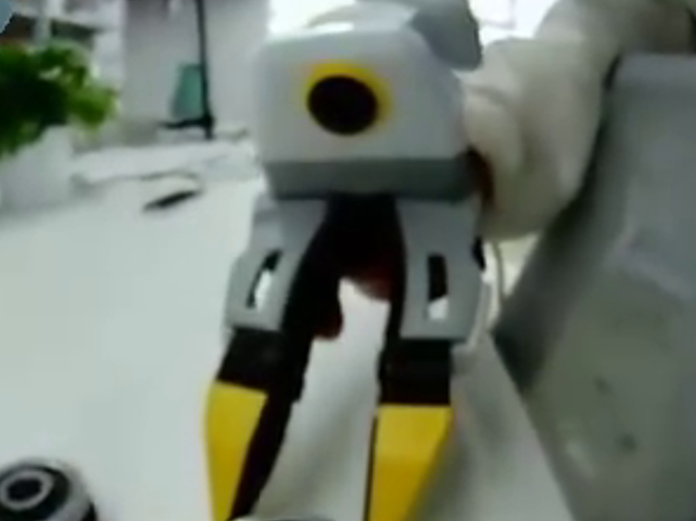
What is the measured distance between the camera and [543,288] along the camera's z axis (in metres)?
0.28

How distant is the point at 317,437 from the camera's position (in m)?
0.20

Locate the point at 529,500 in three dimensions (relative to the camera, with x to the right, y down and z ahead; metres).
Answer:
(0.070, 0.085, 0.160)

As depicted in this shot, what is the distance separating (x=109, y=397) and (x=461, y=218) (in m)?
0.18

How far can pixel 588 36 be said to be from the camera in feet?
0.89

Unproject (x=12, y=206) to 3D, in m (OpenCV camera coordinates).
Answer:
(-0.543, -0.102, 0.687)

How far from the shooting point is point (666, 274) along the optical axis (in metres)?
0.20

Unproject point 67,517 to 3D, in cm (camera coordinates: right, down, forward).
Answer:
(-8.2, 7.6, 11.7)

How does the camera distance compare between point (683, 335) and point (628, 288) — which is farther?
point (628, 288)

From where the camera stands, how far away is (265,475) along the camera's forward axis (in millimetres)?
147

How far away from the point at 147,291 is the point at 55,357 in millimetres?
107

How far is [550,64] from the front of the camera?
261 millimetres

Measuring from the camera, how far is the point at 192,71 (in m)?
1.96

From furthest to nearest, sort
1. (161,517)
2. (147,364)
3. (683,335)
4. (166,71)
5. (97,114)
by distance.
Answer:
(166,71)
(97,114)
(147,364)
(683,335)
(161,517)

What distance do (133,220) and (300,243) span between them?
0.46 m

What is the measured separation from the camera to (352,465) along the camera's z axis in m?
0.18

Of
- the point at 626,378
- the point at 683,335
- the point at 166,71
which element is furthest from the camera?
the point at 166,71

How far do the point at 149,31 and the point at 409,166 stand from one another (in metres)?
5.35

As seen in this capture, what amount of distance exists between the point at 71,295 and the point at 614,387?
35.8 centimetres

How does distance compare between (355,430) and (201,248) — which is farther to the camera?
(201,248)

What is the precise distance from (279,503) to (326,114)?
0.13m

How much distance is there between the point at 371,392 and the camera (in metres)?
0.23
